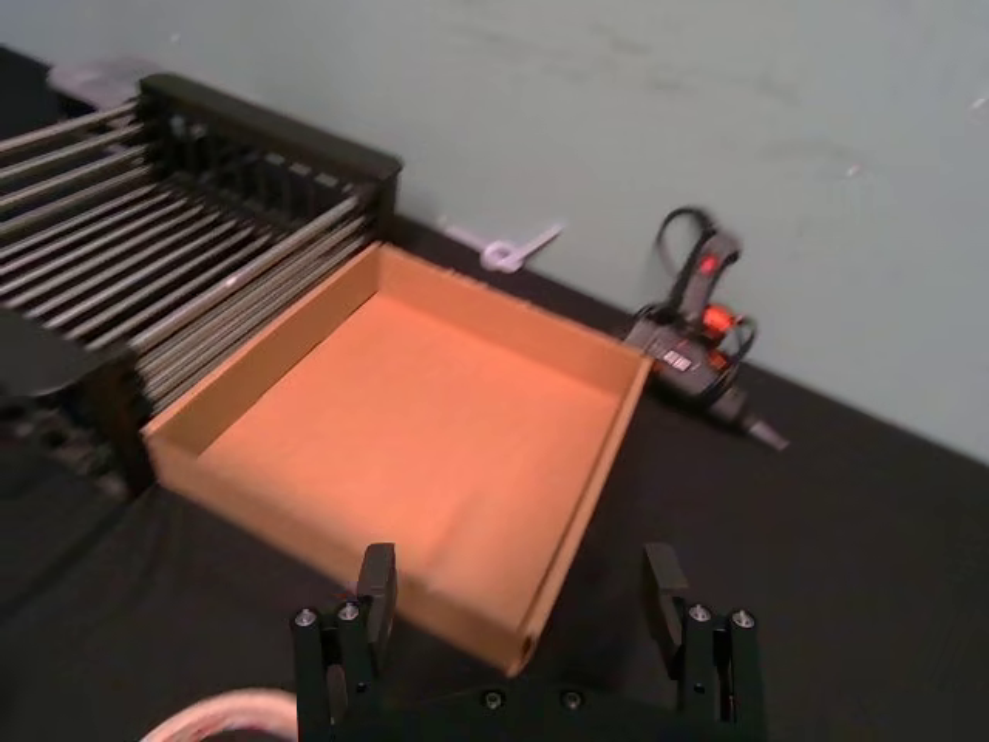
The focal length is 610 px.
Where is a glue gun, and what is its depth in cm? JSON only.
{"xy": [682, 331], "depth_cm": 38.6}
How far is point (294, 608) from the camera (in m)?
0.269
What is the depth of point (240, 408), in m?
0.336
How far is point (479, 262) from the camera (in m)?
0.490
